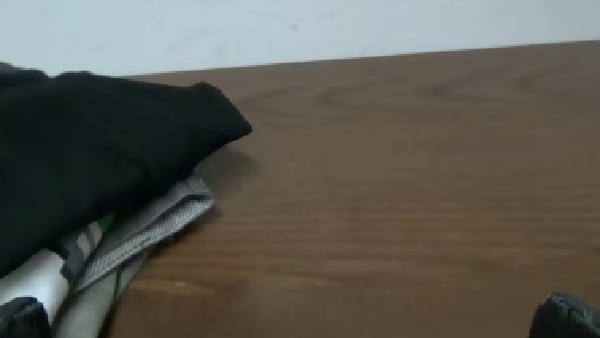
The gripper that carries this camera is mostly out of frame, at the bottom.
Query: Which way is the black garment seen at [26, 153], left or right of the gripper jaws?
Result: left
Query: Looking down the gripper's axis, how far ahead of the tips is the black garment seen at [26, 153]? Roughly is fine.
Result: 7 in
